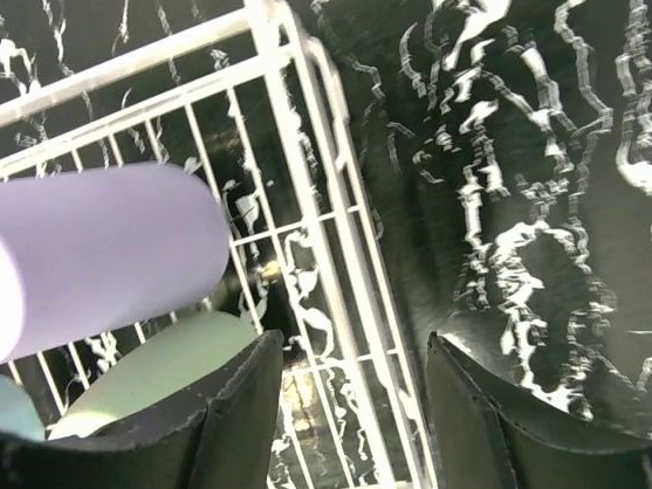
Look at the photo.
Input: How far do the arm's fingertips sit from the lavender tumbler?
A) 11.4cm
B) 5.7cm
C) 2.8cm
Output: A
